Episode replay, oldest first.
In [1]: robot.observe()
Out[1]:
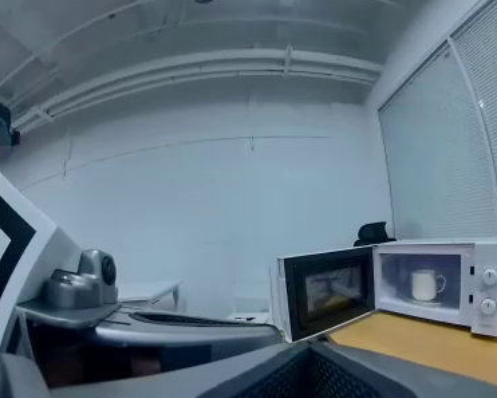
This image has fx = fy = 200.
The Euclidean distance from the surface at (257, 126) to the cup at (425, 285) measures 2.3 meters.
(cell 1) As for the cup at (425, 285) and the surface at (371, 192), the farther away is the surface at (371, 192).
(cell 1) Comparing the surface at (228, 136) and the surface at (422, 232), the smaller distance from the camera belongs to the surface at (422, 232).
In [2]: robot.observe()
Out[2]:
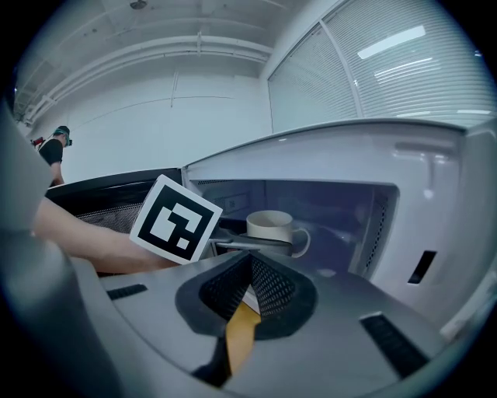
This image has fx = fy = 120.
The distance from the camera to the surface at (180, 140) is 1.4 meters.
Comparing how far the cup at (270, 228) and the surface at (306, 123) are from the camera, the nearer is the cup at (270, 228).
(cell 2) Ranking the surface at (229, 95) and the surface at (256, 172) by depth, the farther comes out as the surface at (229, 95).
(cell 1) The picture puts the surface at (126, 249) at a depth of 2.2 meters.
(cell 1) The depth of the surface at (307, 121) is 2.4 meters.
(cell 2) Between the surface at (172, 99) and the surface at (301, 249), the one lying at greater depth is the surface at (172, 99).
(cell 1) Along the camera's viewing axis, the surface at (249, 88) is 2.5 meters out.
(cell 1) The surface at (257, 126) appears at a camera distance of 2.4 meters.
